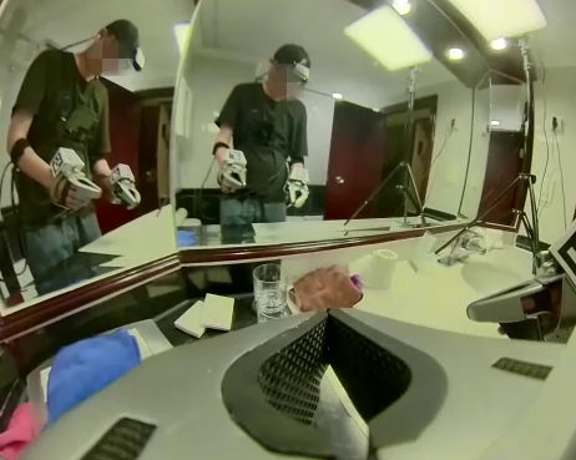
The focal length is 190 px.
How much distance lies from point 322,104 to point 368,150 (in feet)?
2.44

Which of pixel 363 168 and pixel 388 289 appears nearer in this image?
pixel 388 289

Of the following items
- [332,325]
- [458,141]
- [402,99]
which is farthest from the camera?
[402,99]

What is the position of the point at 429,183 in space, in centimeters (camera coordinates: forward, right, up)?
(134.5, 124.7, 40.2)

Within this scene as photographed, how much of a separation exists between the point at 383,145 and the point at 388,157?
0.17m

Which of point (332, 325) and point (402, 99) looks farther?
point (402, 99)

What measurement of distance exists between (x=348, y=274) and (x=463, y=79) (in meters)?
1.68

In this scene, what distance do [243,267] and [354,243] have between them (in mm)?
317

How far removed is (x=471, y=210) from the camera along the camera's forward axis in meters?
1.02

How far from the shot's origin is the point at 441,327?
12.84 inches

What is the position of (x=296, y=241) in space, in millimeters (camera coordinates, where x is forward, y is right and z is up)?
(482, 20, -29)

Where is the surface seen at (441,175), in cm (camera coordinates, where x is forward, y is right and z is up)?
(122.0, 129.0, 45.6)

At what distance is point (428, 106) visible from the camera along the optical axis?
1232 millimetres

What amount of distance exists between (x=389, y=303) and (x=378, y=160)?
2023 mm

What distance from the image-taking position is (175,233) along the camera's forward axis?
38.7 cm

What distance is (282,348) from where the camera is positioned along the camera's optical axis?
0.228 ft

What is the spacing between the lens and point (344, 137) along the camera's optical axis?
1803 mm

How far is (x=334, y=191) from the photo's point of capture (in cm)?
194.5

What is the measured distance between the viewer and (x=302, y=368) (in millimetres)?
79

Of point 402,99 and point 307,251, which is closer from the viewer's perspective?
point 307,251

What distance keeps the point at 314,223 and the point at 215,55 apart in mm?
1759

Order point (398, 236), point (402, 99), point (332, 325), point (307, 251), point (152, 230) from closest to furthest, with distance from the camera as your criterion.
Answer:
point (332, 325), point (152, 230), point (307, 251), point (398, 236), point (402, 99)

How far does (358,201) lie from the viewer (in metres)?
2.04
